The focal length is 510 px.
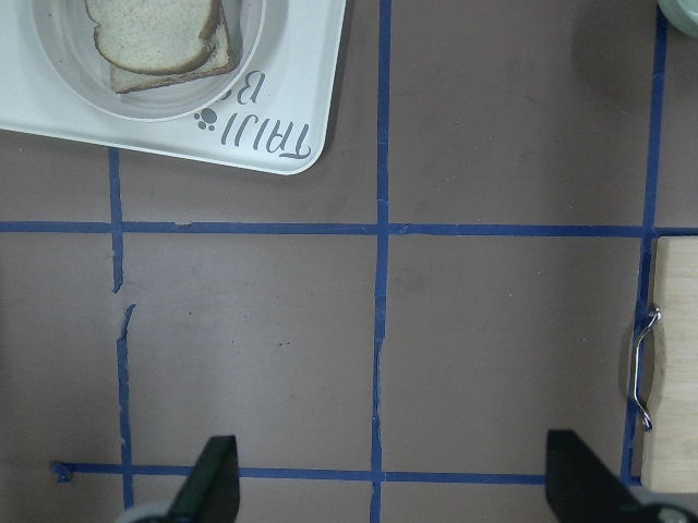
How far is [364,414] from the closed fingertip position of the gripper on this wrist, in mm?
332

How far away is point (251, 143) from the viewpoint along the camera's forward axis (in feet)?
1.482

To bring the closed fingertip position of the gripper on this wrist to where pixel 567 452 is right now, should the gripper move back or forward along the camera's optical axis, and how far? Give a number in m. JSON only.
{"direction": "back", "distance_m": 0.029}

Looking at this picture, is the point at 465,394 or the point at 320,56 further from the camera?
the point at 465,394

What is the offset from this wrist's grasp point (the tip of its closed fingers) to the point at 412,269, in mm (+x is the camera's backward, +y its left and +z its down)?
(-302, -44, -50)

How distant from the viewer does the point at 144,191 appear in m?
0.460

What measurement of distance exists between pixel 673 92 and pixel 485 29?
171 mm

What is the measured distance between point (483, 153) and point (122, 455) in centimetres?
44.4

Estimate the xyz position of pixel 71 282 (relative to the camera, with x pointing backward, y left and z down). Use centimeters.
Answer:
(-46.6, 25.8, 1.9)

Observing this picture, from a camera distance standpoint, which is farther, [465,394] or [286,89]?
[465,394]

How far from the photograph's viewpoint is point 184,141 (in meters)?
0.453

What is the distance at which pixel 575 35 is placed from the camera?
1.417 ft

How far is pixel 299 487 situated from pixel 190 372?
154mm

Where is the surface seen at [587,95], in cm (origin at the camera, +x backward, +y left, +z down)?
(-43.8, -20.4, -14.4)

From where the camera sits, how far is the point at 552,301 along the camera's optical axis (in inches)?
18.16

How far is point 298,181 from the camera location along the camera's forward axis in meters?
0.456

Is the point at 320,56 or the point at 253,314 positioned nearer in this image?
the point at 320,56

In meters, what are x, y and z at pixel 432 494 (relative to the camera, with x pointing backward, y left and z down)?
(-0.489, -0.078, 0.224)

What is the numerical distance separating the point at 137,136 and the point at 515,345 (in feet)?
1.284

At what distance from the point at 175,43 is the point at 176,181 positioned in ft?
0.382

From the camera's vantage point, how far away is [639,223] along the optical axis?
45.0 cm

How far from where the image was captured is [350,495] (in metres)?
0.491

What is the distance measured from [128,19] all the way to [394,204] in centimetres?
26.5

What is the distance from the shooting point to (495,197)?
45.2 cm

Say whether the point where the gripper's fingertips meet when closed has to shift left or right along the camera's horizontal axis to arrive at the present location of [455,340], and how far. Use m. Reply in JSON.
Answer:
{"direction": "right", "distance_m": 0.084}
